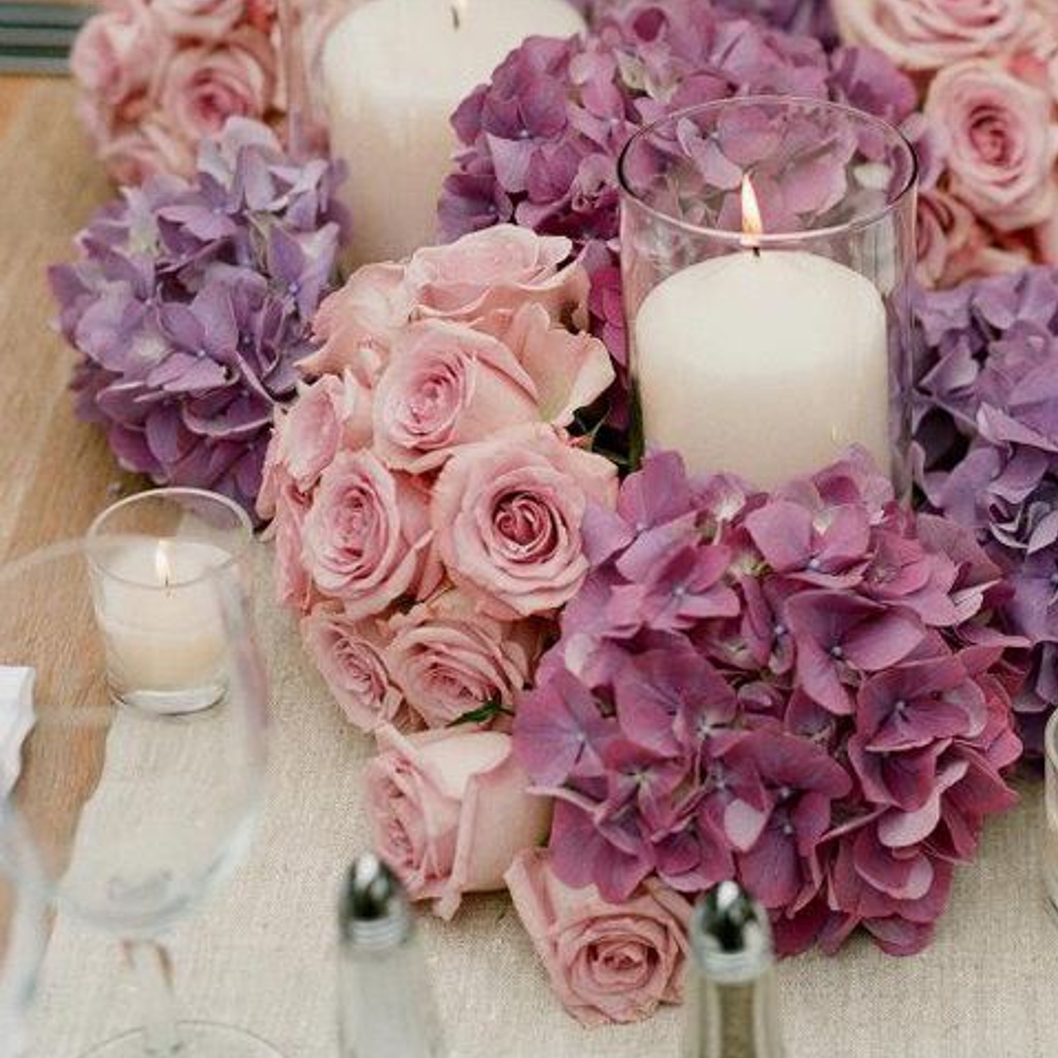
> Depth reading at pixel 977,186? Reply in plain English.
About 1.39 m.
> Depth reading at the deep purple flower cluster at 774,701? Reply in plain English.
About 1.19 m.
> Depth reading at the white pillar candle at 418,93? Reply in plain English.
About 1.39 m.
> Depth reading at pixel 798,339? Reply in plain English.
About 1.24 m.
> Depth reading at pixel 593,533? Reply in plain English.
About 1.20 m.
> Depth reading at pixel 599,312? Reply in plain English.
About 1.29 m.
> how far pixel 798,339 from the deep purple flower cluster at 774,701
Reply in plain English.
Looks like 0.11 m.
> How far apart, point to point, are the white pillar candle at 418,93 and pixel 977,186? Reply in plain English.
~0.19 m
